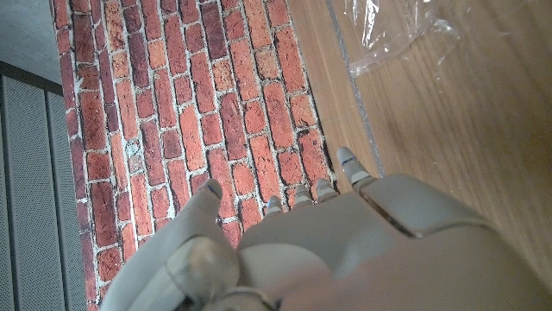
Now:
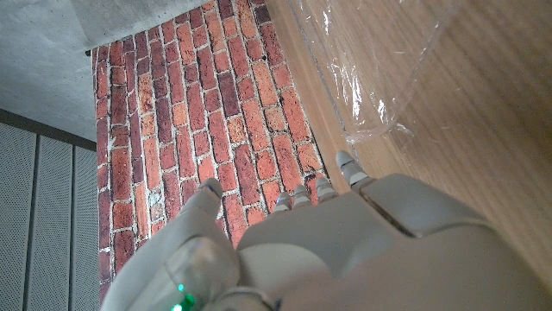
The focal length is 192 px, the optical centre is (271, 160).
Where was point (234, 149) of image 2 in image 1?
[219, 97]
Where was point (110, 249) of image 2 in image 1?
[87, 200]
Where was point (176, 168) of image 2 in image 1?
[155, 117]
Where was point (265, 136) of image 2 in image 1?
[255, 85]
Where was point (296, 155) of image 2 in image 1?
[289, 108]
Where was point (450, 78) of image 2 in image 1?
out of view
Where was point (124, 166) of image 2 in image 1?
[96, 112]
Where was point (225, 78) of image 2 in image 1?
[209, 9]
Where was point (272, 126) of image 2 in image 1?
[263, 73]
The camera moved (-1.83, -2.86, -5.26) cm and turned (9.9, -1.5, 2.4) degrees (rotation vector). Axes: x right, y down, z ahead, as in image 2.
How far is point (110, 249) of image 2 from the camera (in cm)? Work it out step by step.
In image 1: (87, 200)
Lens distortion: small, but non-square pixels can throw off triangulation
Estimated depth ≈ 64.0 cm
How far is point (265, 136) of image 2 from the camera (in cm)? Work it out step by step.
In image 1: (255, 85)
Lens distortion: small, but non-square pixels can throw off triangulation
Estimated depth ≈ 65.1 cm
